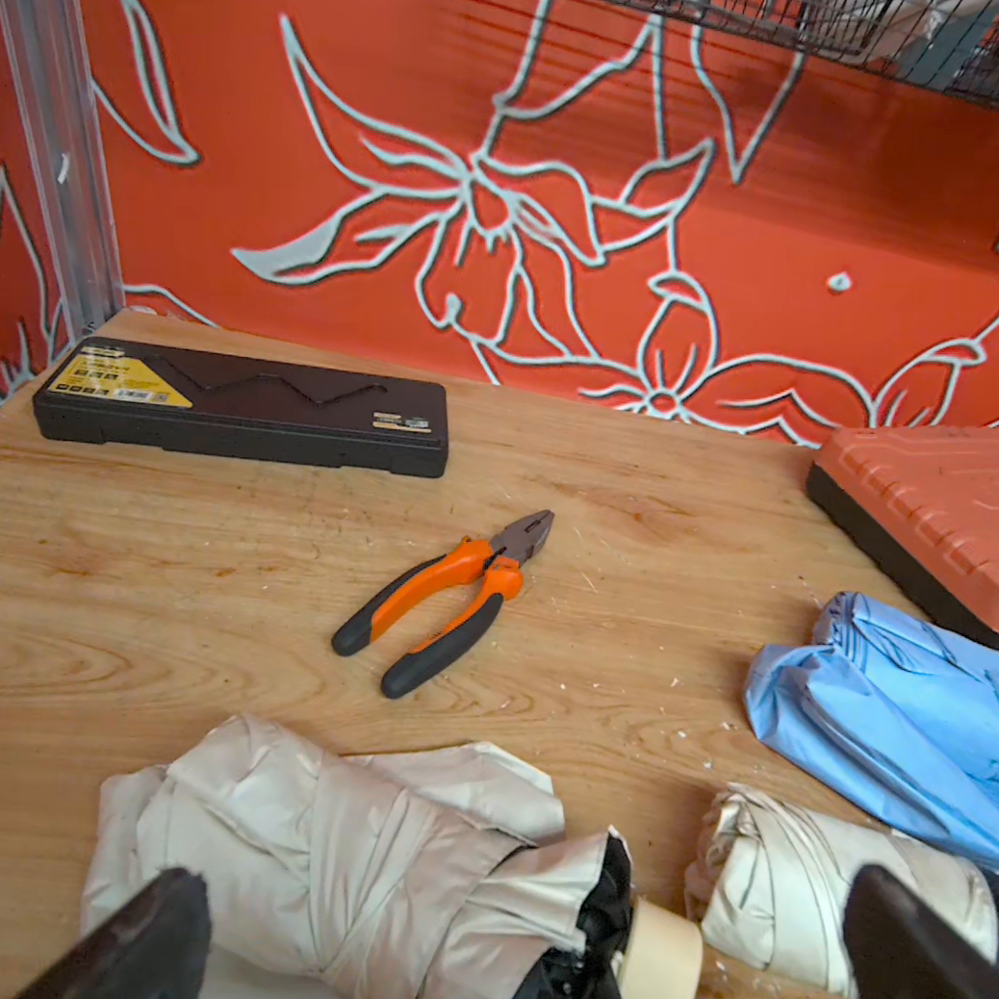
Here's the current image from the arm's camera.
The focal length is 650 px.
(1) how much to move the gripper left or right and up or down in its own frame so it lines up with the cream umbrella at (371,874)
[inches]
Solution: It's 1.8 inches left and 3.5 inches down in the gripper's frame.
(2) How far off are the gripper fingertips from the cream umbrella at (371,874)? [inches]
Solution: That's about 4.8 inches.
